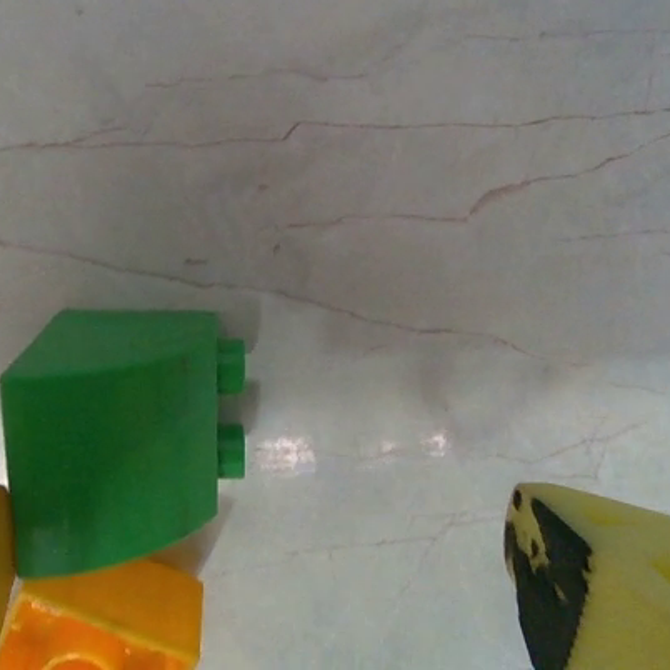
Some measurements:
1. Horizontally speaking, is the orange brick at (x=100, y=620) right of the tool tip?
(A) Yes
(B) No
B
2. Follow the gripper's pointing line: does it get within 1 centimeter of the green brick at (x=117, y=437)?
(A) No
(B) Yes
A
